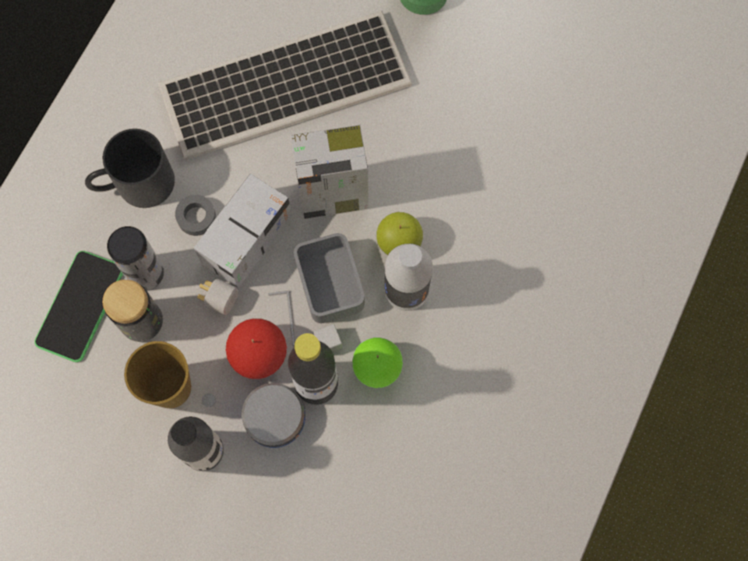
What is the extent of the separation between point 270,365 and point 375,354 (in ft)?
0.463

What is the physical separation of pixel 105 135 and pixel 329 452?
0.579 meters

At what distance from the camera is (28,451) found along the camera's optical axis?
58.95 inches

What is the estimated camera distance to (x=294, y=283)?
156.6 centimetres

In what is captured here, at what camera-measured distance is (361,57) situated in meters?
1.649

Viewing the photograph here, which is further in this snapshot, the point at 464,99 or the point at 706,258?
the point at 706,258

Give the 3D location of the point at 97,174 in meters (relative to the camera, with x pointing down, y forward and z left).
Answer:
(-0.147, 1.527, 0.386)

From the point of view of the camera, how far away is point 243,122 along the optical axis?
1619 millimetres

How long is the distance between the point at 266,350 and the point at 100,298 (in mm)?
267

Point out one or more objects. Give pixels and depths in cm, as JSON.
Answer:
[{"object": "bottle", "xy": [313, 369], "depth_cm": 135.4}, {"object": "can", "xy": [135, 256], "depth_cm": 143.6}]

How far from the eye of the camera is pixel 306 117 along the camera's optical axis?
5.336 feet

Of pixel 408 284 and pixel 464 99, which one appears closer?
pixel 408 284

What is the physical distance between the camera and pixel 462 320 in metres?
1.551

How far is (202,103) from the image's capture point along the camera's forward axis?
5.339 feet

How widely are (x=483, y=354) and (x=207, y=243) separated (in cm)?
41.4

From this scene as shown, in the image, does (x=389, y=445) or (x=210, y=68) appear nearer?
(x=389, y=445)

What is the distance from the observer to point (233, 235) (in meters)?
1.508

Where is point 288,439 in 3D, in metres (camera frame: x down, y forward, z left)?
(0.214, 1.471, 0.115)
